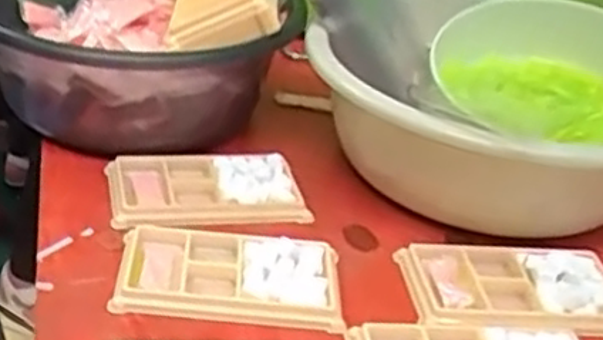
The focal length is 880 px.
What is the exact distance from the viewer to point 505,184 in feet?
1.85

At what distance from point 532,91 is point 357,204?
0.499 feet

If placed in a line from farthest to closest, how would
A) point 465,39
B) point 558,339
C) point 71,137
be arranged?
point 465,39, point 71,137, point 558,339

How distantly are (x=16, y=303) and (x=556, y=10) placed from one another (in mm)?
1024

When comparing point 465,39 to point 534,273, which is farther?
point 465,39

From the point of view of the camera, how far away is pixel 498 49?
711 mm

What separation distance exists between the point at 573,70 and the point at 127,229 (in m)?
0.36

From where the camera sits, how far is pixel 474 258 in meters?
0.58

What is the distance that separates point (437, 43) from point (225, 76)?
188mm

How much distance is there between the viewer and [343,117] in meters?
0.63

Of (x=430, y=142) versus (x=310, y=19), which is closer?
(x=430, y=142)

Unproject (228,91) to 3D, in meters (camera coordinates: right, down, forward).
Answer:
(-0.055, -0.059, 0.660)

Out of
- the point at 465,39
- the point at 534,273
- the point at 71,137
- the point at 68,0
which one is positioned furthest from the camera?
the point at 68,0

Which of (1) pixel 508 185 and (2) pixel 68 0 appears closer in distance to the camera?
(1) pixel 508 185

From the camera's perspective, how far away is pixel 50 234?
0.56 metres

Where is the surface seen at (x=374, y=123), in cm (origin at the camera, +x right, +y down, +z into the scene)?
(4.7, -3.1, 58.5)

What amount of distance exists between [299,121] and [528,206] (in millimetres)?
233

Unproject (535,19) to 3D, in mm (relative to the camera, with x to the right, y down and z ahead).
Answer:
(167, -108, 656)

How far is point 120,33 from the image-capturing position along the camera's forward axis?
71.5 cm

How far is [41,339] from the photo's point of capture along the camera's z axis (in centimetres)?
47.3

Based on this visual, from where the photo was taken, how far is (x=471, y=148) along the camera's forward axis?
1.768 ft

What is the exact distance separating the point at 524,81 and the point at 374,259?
0.630ft

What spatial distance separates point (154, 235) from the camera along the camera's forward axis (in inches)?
22.28
